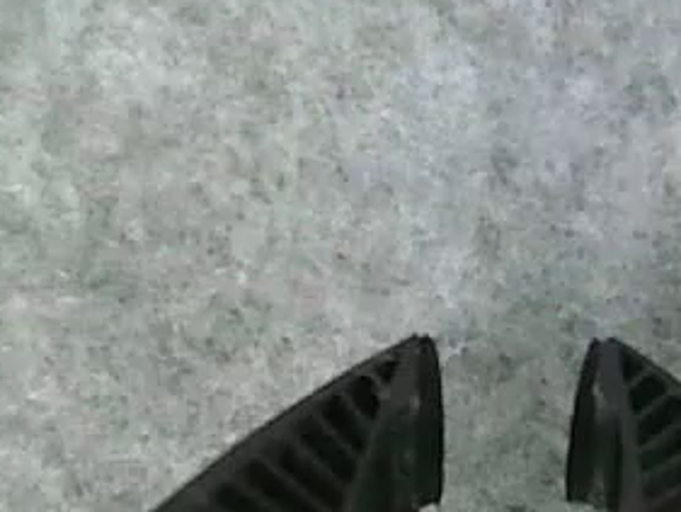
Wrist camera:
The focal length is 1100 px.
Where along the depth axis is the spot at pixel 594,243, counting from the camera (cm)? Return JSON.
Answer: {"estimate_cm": 13.6}
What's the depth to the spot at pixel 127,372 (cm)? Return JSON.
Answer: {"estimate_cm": 14.5}
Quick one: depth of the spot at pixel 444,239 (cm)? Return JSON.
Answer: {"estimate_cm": 13.9}
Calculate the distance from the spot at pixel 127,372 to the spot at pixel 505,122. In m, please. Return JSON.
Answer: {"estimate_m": 0.057}
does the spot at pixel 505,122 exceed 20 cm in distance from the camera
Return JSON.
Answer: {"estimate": false}
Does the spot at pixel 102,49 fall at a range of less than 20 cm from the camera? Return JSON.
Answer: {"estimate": true}
